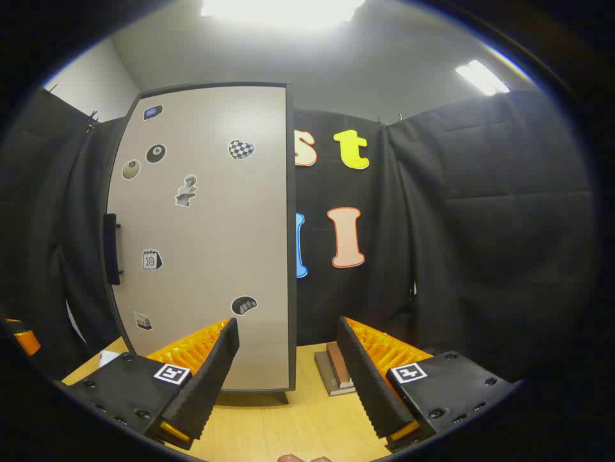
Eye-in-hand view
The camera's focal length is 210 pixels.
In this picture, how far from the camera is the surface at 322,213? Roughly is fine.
I'd say 97cm.
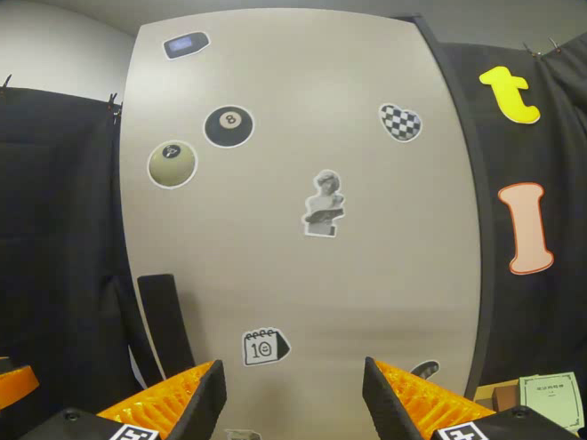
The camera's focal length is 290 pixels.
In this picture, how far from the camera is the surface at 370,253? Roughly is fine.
I'd say 28cm.
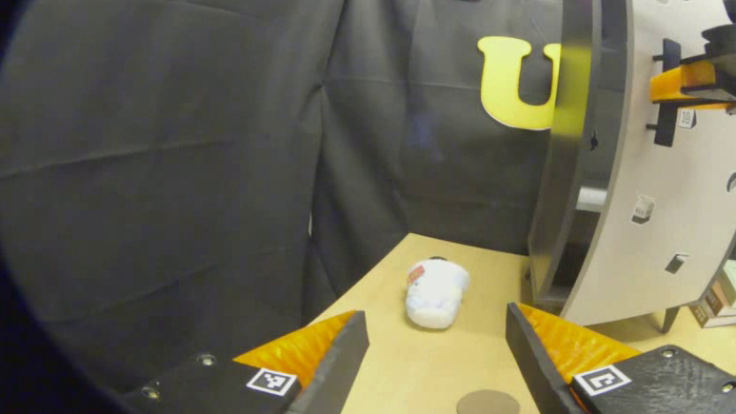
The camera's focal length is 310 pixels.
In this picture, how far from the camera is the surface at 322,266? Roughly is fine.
I'd say 120cm.
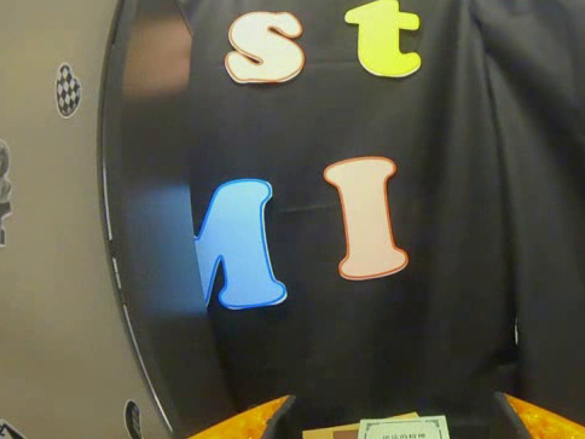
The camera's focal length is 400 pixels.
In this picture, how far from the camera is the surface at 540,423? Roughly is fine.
I'd say 9cm.
